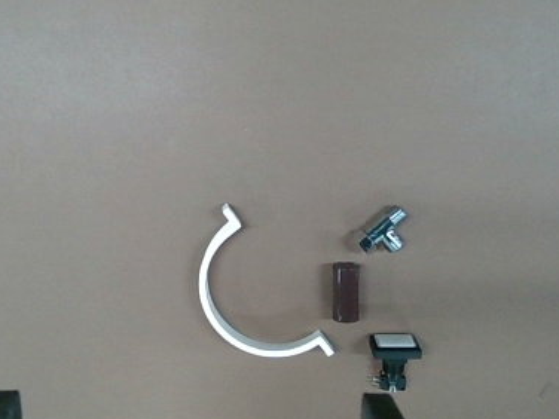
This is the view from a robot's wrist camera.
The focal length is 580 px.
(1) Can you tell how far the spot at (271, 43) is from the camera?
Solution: 608 millimetres.
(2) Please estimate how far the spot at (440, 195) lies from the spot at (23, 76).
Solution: 471 millimetres.
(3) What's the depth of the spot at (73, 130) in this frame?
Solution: 614 millimetres.
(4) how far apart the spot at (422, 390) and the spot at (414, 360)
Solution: 37 millimetres.
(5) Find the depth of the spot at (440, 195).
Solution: 635 millimetres.
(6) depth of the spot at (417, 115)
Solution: 623 millimetres.
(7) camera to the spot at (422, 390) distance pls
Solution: 665 millimetres.
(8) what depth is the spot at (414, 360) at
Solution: 660 millimetres.
